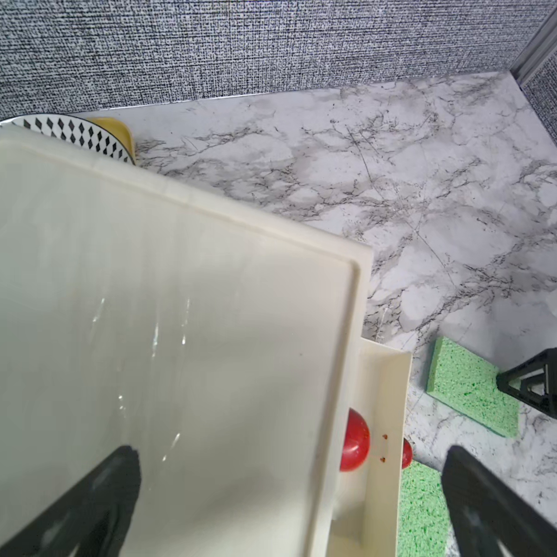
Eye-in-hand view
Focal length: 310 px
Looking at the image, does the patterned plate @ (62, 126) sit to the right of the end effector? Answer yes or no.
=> no
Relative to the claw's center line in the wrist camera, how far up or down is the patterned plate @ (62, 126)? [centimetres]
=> up: 7.8 cm
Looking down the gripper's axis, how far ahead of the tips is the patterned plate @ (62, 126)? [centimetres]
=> 34.2 cm
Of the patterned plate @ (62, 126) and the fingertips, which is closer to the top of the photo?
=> the patterned plate @ (62, 126)
